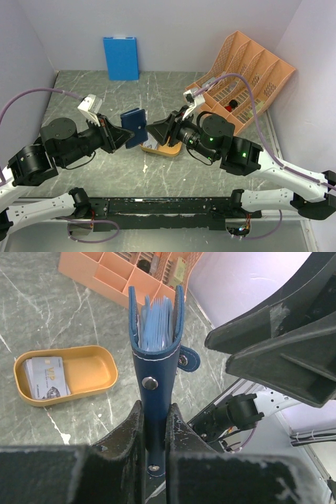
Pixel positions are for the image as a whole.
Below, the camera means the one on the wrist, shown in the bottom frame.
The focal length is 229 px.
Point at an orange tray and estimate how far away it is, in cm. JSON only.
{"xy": [100, 369], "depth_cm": 52.7}
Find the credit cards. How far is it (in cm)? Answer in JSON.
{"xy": [47, 378], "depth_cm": 43.6}
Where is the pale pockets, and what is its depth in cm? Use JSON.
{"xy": [156, 324], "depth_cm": 10.2}
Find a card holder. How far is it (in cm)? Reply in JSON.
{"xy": [156, 364], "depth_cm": 9.2}
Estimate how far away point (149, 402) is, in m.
0.108
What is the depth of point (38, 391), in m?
0.420
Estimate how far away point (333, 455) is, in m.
0.927
